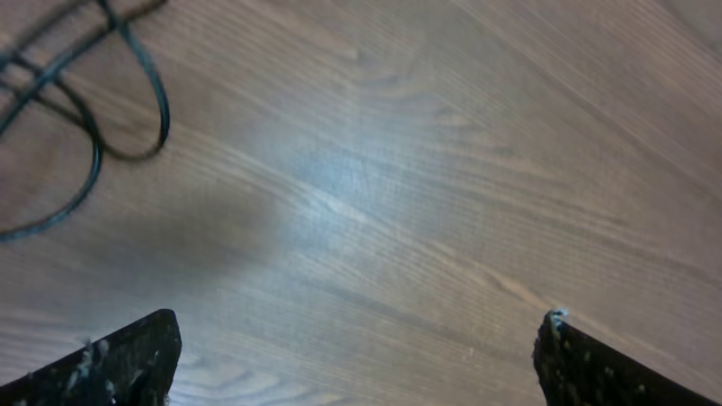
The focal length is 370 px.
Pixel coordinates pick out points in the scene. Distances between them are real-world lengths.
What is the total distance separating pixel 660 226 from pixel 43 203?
0.628 m

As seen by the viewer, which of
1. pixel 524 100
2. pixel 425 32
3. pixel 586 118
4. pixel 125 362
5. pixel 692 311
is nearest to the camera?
pixel 125 362

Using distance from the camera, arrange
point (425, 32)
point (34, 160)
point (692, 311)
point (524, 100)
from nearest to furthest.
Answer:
point (34, 160) → point (425, 32) → point (524, 100) → point (692, 311)

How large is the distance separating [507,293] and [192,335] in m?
0.303

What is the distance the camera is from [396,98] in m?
0.329

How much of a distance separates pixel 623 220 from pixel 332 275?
356 mm

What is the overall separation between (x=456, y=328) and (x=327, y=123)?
23.7 cm

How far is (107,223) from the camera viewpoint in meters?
0.265

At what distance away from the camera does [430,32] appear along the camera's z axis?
0.335 meters

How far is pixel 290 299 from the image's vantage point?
312 mm

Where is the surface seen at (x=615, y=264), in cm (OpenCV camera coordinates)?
(30.2, 7.3, 43.3)

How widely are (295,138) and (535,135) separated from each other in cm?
24.9

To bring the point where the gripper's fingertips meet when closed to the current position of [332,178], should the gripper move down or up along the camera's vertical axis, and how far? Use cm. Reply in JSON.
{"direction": "up", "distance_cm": 5.5}

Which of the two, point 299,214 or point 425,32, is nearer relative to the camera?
point 299,214

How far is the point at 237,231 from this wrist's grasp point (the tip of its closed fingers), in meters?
0.223

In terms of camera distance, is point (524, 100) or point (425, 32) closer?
point (425, 32)

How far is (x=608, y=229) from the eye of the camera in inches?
16.71

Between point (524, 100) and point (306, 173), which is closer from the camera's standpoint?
point (306, 173)

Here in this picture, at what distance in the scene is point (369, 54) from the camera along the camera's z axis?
0.318 metres

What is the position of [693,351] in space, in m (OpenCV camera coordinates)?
(0.448, 0.200, 0.492)

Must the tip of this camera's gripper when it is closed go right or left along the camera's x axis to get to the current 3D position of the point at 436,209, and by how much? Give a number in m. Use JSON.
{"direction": "right", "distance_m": 0.071}

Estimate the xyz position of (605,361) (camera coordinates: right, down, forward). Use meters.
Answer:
(0.047, 0.031, 0.070)

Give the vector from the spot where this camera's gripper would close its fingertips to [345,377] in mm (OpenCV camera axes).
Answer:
(-14, 125, 239)

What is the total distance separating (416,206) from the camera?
0.343m

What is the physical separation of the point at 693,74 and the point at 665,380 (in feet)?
1.837

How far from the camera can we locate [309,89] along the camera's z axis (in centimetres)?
30.4

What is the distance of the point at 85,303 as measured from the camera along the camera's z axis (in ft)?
0.867
